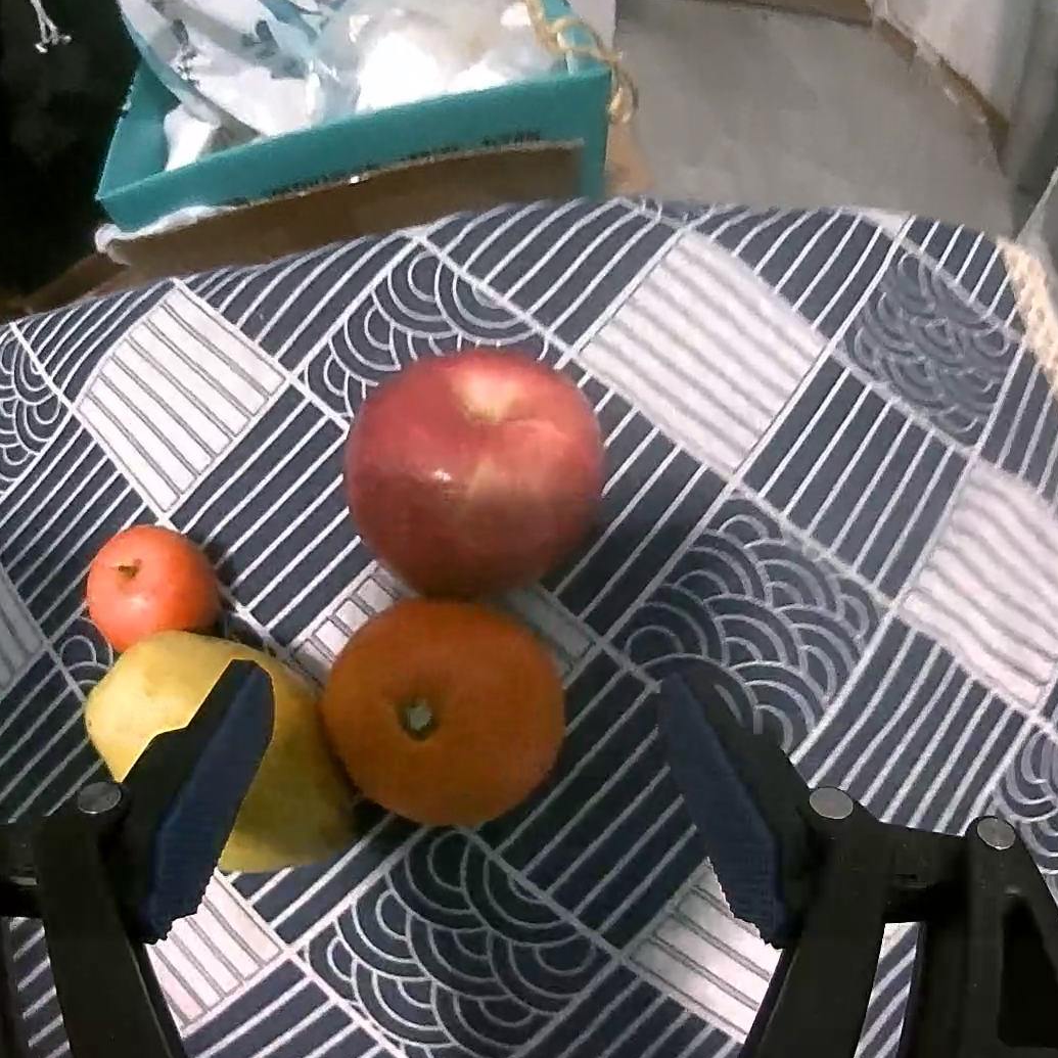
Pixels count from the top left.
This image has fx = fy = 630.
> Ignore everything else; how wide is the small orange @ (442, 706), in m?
about 0.062 metres
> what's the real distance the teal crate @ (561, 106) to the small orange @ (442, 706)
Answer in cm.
about 36.6 centimetres
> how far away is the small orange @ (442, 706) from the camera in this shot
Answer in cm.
about 14.2 centimetres
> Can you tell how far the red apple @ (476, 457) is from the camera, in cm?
about 15.2 centimetres
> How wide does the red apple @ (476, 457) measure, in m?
about 0.069 metres
